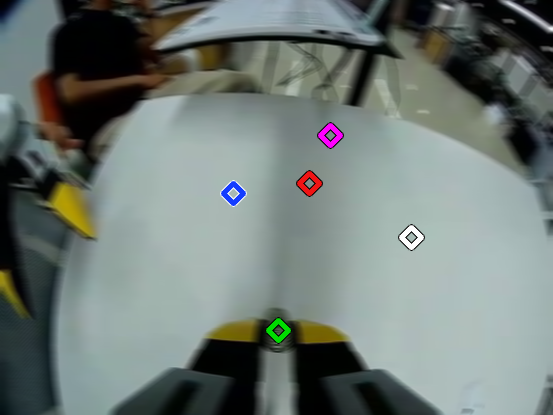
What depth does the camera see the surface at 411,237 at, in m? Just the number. 0.228
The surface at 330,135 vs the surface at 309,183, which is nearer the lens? surface at 309,183
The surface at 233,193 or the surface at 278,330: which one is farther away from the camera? surface at 233,193
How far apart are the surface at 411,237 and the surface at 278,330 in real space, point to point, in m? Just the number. 0.205
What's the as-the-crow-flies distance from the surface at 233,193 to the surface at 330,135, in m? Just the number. 0.161
